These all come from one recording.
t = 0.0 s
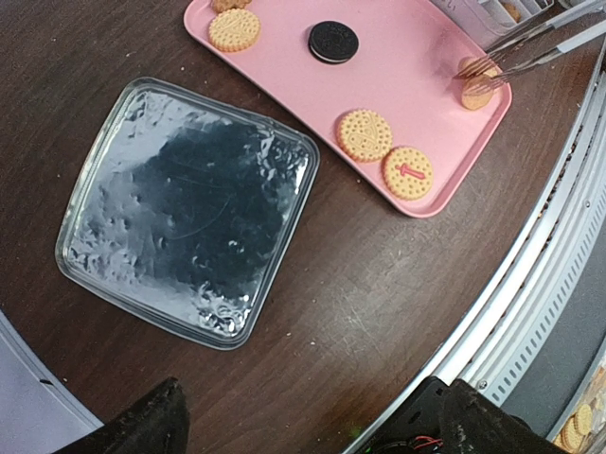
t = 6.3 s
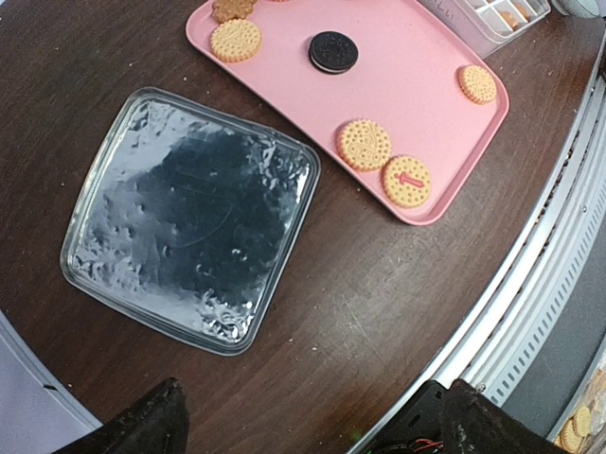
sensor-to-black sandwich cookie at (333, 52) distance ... 262 millimeters
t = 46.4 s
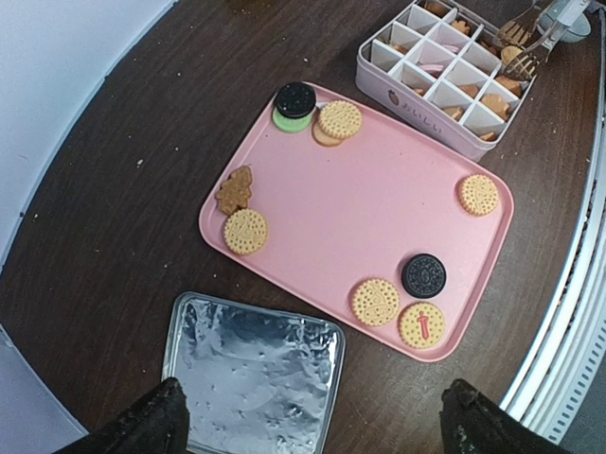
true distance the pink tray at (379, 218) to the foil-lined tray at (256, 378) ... 213 millimeters
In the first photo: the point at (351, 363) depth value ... 263 millimeters
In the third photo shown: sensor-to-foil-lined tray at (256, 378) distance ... 309 millimeters
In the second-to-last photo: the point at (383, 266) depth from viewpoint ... 275 millimeters
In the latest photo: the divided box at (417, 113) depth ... 322 millimeters
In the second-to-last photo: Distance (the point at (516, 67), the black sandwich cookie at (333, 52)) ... 259 millimeters
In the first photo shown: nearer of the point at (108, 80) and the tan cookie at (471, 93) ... the point at (108, 80)
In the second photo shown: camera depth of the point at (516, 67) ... 318 millimeters
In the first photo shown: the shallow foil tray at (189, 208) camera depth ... 242 millimeters
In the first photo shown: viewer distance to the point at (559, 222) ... 308 millimeters
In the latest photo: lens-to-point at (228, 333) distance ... 319 millimeters
